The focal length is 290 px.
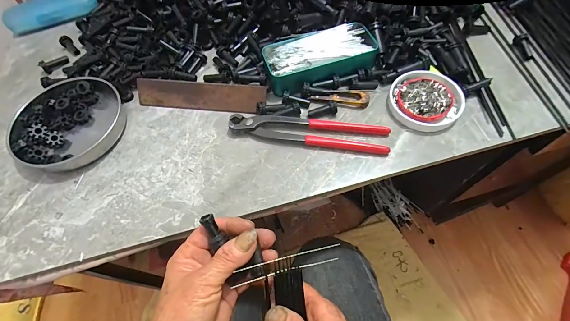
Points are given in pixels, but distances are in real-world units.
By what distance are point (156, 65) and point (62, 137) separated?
163mm

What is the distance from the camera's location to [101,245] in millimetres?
318

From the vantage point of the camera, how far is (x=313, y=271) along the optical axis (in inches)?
16.82

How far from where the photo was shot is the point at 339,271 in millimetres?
422

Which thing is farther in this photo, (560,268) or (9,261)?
(560,268)

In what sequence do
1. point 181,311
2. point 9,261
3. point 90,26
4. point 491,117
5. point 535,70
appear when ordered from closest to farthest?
1. point 181,311
2. point 9,261
3. point 491,117
4. point 535,70
5. point 90,26

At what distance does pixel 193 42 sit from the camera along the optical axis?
454 mm

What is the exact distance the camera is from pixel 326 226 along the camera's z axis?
111.3 centimetres

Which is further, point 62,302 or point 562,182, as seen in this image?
point 62,302

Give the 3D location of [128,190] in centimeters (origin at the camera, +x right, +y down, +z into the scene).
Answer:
(-19.0, 3.7, 34.8)

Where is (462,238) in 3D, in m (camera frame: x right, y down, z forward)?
(0.665, 0.292, 1.073)

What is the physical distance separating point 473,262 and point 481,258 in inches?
1.25

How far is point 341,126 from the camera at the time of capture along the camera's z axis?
14.36 inches

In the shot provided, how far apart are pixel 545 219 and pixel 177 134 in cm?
134.4

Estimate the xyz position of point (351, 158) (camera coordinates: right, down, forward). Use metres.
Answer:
(0.081, -0.002, 0.350)

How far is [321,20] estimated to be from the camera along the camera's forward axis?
41.6cm

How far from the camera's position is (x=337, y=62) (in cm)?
38.2

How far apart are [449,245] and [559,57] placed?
0.842 meters

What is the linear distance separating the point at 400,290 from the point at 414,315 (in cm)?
8.3

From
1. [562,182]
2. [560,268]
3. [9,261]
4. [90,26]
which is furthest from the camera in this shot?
[560,268]

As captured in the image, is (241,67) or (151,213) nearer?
(151,213)

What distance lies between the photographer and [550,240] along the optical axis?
1.053 metres

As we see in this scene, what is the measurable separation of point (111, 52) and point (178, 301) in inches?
16.53
